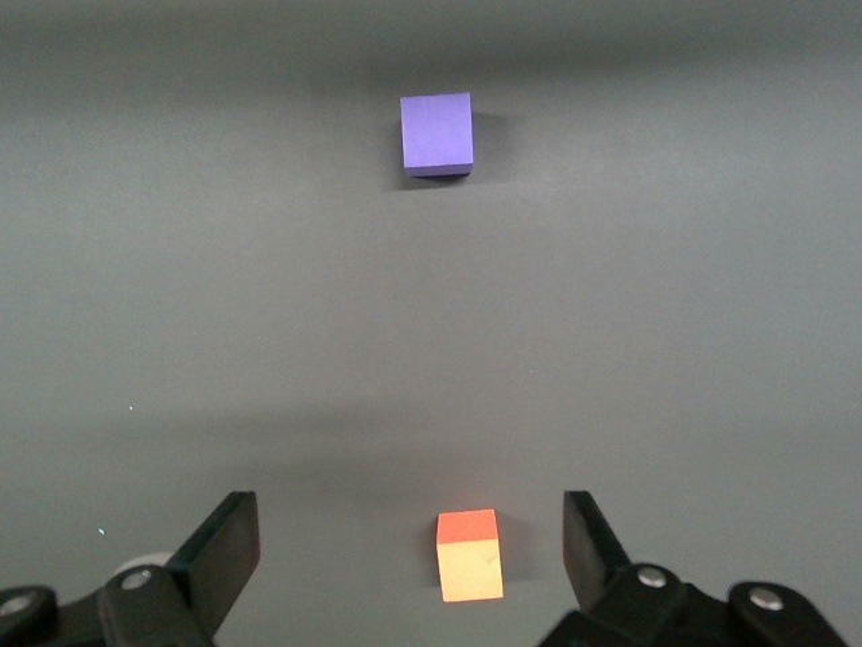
Q: Depth reading at the orange-red cube? Give it in cm. Just the number.
A: 50.8
Q: Width across the orange-red cube, please. Give it in cm. Just the number.
A: 6.2
